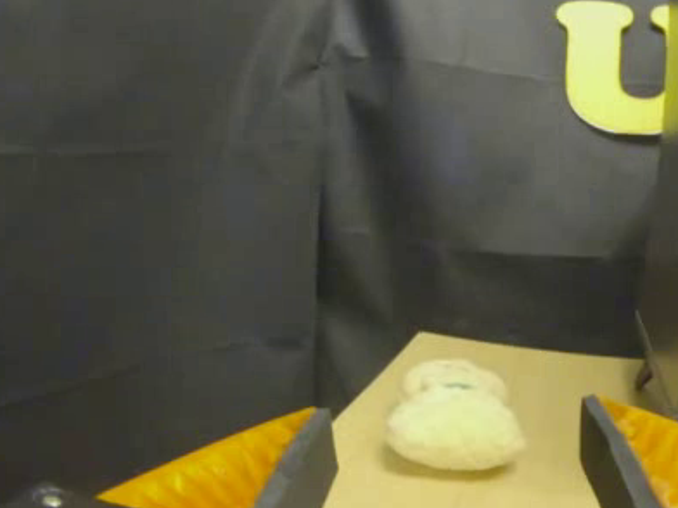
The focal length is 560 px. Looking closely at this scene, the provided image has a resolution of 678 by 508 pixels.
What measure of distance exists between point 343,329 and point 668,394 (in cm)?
89.0

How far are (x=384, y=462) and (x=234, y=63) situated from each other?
85.0cm

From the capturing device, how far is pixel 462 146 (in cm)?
117.0

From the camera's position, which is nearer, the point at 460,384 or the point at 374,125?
the point at 460,384

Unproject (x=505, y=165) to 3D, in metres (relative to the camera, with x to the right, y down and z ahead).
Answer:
(0.360, -0.213, 1.141)

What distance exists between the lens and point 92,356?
33.16 inches

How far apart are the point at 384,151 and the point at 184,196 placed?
49.8 centimetres

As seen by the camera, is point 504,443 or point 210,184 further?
point 210,184

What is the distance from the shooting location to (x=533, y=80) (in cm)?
111.0

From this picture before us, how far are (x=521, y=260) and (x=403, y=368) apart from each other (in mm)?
409

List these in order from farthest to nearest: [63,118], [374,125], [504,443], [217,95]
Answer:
[374,125] > [217,95] > [63,118] > [504,443]

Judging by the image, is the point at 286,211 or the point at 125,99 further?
the point at 286,211

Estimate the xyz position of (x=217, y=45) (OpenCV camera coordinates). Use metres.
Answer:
(-0.250, -0.439, 0.983)

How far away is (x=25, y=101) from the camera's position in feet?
2.278

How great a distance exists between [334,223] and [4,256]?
0.779 metres

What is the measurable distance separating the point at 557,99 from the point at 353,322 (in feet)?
2.497

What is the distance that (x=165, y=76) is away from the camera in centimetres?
89.3

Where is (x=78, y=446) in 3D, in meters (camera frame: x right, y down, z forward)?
(-0.445, 0.395, 0.817)

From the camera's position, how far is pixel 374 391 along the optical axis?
0.853 metres

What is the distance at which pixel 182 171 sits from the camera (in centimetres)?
96.1

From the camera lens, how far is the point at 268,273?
3.842ft

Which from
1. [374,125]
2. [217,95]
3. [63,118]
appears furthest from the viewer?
[374,125]

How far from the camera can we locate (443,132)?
1180mm
